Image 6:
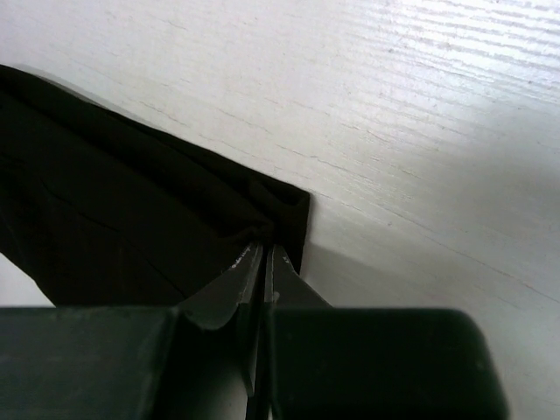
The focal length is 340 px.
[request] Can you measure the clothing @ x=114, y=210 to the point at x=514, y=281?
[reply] Roughly 0.23m.
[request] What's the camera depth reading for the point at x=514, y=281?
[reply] 0.12m.
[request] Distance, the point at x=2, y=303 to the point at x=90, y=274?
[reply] Best guess: 0.23m.
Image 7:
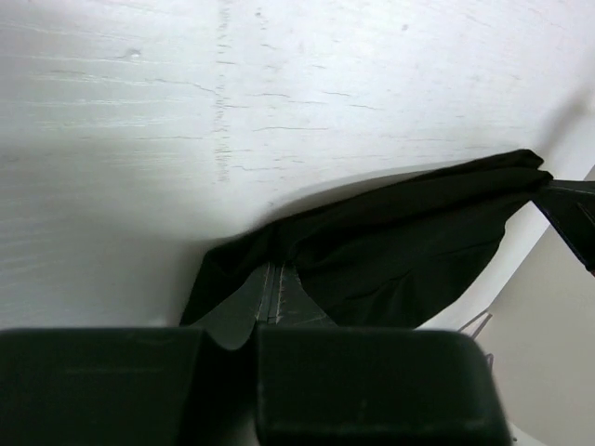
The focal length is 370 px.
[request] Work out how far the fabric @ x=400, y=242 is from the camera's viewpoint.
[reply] It's about 0.21m away.
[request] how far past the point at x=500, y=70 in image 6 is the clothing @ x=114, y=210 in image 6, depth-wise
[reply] 0.12m, approximately.
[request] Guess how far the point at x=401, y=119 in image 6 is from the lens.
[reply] 0.13m.
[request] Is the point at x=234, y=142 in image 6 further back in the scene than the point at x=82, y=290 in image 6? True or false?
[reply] false
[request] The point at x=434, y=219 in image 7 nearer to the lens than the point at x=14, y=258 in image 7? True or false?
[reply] false
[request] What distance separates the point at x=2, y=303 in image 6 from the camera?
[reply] 0.40m from the camera.
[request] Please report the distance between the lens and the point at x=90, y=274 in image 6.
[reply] Depth: 0.27m.
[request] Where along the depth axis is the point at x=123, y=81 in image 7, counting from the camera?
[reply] Depth: 0.08m.
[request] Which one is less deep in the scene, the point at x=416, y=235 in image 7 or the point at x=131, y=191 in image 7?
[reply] Going with the point at x=131, y=191 in image 7.
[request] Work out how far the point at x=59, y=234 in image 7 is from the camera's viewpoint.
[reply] Estimated at 0.10m.
